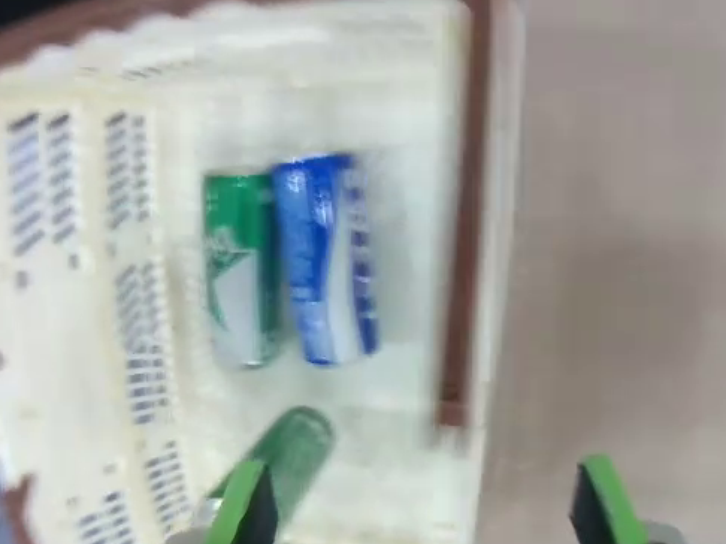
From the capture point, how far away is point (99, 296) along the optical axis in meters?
0.323

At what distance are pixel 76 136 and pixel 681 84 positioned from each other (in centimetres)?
37.3

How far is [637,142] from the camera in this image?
30.4 centimetres

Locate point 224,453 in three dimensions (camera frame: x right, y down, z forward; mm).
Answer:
(-119, 153, 434)

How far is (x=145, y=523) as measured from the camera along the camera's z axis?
36.7cm

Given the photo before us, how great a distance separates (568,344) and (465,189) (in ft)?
0.790

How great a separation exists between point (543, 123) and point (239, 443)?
0.336m

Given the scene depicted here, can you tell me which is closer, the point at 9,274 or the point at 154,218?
the point at 9,274

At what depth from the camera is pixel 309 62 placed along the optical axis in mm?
276

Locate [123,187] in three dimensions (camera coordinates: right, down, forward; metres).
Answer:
(-0.162, -0.059, 0.342)

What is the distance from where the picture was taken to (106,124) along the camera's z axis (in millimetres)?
316

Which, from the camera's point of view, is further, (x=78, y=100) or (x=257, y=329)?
(x=257, y=329)

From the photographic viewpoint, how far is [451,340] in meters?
0.150

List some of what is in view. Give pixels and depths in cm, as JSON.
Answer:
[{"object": "blue can", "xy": [330, 259], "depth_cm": 31.6}, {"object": "Shopping basket", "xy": [466, 171], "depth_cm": 13.9}, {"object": "green can", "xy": [239, 268], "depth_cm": 33.5}]

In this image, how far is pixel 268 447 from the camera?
345 millimetres

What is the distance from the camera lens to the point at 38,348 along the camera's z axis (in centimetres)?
27.0

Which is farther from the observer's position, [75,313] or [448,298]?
[75,313]

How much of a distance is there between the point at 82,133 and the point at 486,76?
262 mm
